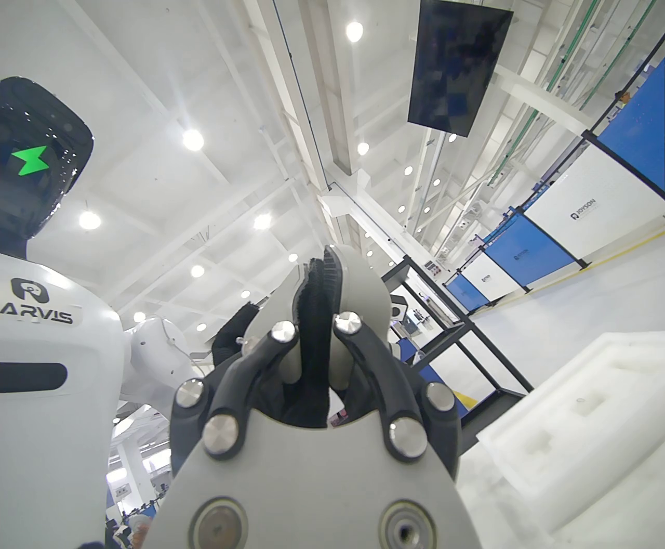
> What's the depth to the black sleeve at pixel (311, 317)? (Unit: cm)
About 11.1 centimeters from the camera.
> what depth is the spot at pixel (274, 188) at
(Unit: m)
It's roughly 5.088 meters from the lens.
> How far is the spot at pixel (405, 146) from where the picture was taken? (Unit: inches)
I'd estimate 225.9 inches.
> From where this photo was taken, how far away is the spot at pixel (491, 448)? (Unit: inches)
Looks like 14.6 inches.
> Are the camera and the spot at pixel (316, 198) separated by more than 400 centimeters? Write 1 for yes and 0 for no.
1
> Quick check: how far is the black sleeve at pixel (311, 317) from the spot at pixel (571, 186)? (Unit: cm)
Roughly 410.6 centimeters.
